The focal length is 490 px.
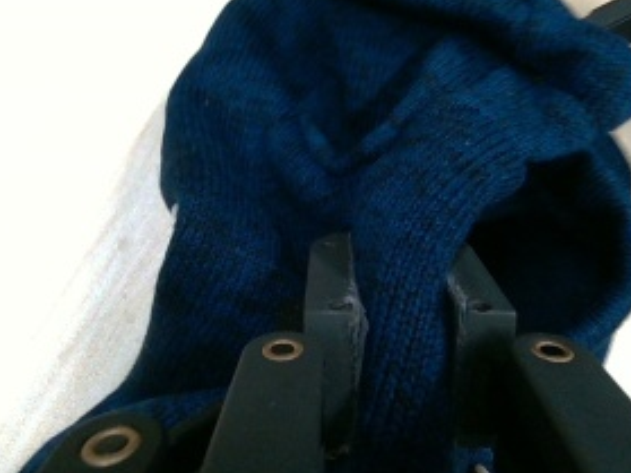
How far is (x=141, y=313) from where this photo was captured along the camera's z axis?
0.541 feet

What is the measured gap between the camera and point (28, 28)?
0.189 m

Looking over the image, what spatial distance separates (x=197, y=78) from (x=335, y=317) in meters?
0.094

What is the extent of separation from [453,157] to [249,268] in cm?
5.0

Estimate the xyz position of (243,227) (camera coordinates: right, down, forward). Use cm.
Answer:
(-1.7, -0.2, 11.6)

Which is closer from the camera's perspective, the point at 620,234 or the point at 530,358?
the point at 530,358

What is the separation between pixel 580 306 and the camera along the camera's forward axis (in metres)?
0.108

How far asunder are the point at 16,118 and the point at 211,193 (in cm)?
10.6

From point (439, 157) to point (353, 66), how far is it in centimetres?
5.4

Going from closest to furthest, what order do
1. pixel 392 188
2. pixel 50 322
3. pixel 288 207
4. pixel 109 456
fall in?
pixel 109 456 → pixel 392 188 → pixel 288 207 → pixel 50 322

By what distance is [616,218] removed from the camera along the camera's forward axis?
10.5cm

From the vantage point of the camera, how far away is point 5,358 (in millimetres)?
158

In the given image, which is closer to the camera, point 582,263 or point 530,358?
point 530,358

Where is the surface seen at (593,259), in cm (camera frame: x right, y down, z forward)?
(6.6, 0.5, 11.2)

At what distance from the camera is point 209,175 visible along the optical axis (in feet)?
0.402

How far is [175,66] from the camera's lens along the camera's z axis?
19.1cm

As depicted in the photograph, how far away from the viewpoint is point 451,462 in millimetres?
79

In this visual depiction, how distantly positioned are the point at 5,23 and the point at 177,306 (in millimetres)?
149

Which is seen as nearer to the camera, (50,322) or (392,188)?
(392,188)

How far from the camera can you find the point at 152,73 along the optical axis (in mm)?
189

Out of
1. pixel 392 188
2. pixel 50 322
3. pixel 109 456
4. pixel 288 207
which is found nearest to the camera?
pixel 109 456

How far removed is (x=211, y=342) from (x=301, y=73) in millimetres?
83

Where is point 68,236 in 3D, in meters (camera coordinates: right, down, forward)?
(-0.083, 0.000, 0.170)
